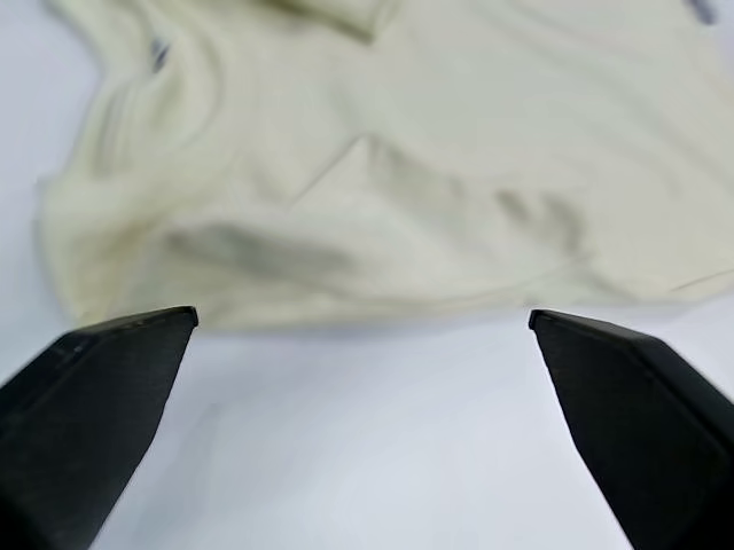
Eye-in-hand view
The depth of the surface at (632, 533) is 63 mm.
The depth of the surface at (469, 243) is 171 mm.
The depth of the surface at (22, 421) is 50 mm.
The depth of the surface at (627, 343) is 65 mm.
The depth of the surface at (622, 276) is 187 mm.
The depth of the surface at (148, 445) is 81 mm.
